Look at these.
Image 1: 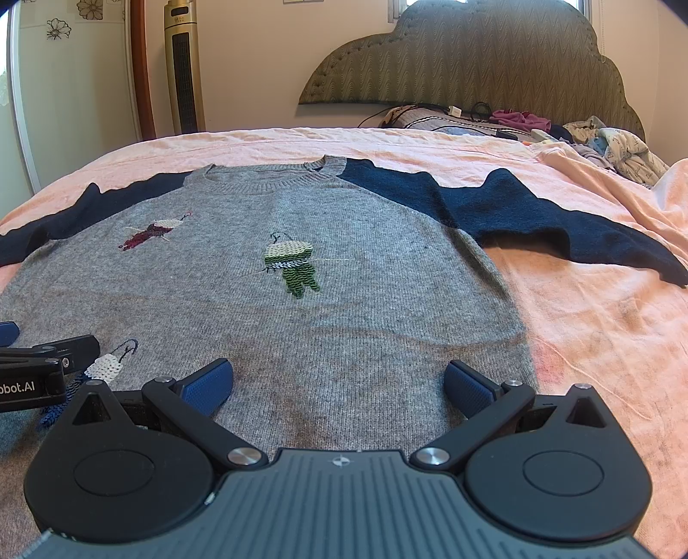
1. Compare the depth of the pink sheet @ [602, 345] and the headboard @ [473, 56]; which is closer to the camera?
The closer one is the pink sheet.
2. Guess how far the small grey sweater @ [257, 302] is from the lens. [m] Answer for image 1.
It's about 0.178 meters away.
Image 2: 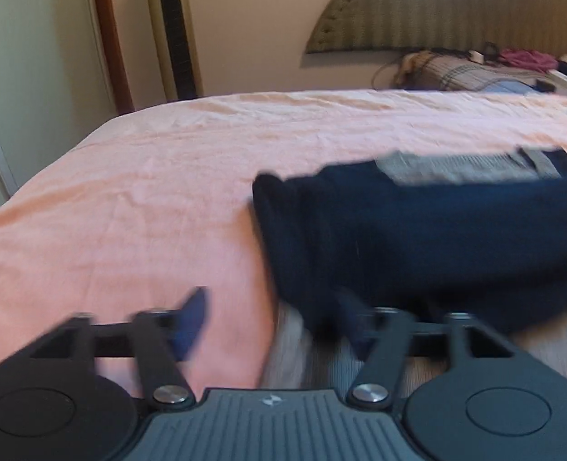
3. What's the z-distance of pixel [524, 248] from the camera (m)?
It's 0.168 meters away.
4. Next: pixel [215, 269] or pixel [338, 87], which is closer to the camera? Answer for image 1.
Pixel [215, 269], by the look of it.
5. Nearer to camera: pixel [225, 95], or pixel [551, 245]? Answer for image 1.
I'd say pixel [551, 245].
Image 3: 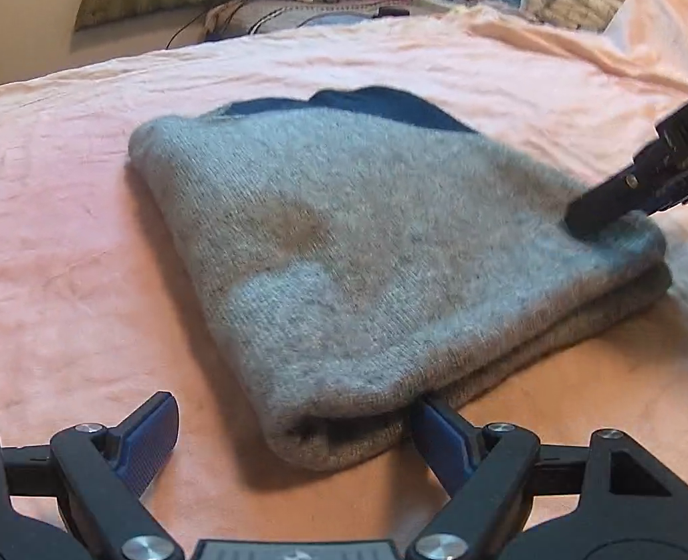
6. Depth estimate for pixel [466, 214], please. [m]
Roughly 0.210 meters from the viewpoint.
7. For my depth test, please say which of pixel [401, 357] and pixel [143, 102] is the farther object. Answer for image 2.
I'd go with pixel [143, 102].
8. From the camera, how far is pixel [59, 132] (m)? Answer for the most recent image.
Depth: 0.378 meters.
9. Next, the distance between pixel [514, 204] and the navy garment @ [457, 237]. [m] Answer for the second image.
Straight line: 0.073 meters.
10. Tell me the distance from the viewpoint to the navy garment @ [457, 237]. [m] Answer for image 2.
I'd estimate 0.183 meters.
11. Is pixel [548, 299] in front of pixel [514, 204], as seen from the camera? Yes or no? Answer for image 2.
yes
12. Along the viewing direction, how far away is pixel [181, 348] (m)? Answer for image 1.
That's 0.149 meters.
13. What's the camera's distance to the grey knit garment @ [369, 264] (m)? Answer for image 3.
Close to 0.179 meters.
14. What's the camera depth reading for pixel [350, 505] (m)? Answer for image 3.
0.135 meters, roughly.
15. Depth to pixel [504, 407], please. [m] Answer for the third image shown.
0.164 meters from the camera.
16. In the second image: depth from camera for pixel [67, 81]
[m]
I'd say 0.822 meters.
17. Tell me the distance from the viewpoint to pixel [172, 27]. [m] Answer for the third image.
It's roughly 1.259 meters from the lens.
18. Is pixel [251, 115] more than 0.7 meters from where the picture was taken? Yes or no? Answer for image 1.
yes
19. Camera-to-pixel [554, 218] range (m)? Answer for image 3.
Its depth is about 0.211 meters.
